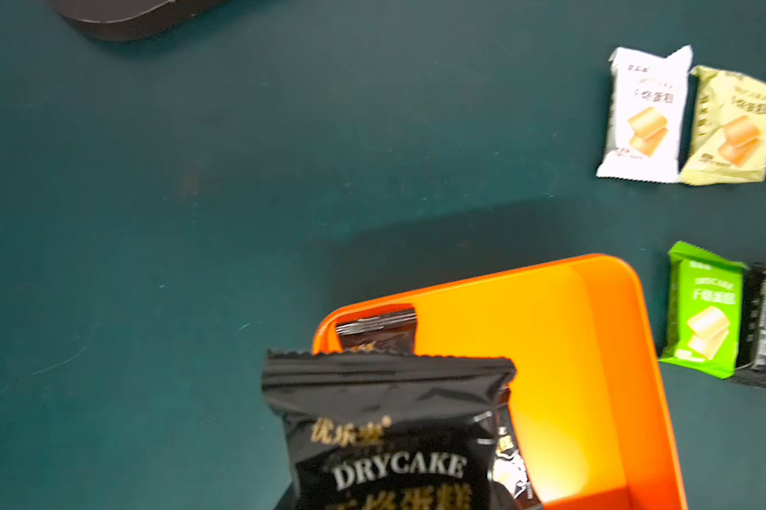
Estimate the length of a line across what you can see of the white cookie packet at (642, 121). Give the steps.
Real size ≈ 8.2 cm
Edges: (637, 179), (650, 54)
Apparent size = √((650 − 637)² + (179 − 54)²) = 126 px
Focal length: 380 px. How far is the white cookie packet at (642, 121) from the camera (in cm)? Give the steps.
Depth = focal length × real size ÷ apparent size = 380 × 8.2 ÷ 126 = 24.7 cm
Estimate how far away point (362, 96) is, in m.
0.266
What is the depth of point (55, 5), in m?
0.235
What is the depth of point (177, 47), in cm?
26.2
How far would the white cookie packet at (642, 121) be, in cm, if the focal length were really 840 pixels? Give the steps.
Depth = focal length × real size ÷ apparent size = 840 × 8.2 ÷ 126 = 54.7 cm
